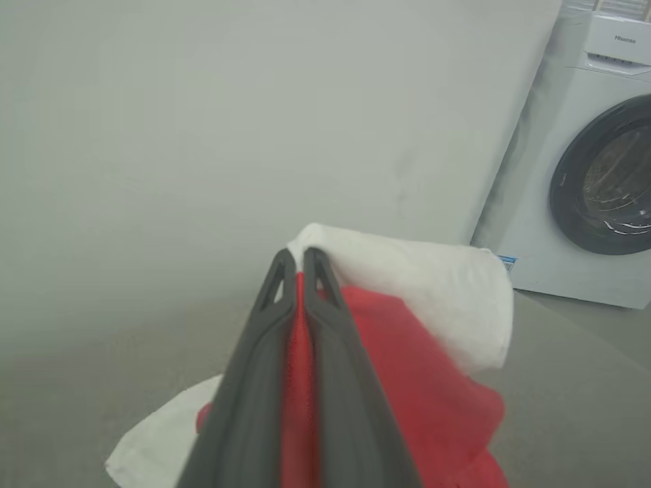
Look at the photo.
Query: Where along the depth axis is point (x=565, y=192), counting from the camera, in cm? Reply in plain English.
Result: In camera coordinates, point (x=565, y=192) has a depth of 88.9 cm.
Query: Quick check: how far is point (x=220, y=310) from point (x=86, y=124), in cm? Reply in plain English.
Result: The distance separating point (x=220, y=310) and point (x=86, y=124) is roughly 27.1 cm.
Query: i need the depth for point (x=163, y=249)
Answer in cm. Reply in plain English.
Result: Point (x=163, y=249) is at a depth of 49.0 cm.
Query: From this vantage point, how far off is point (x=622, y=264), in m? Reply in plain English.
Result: In this image, the depth of point (x=622, y=264) is roughly 1.006 m.
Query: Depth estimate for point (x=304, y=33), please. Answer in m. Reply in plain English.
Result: The distance from the camera to point (x=304, y=33) is 0.479 m.
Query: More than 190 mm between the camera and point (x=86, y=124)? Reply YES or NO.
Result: YES.
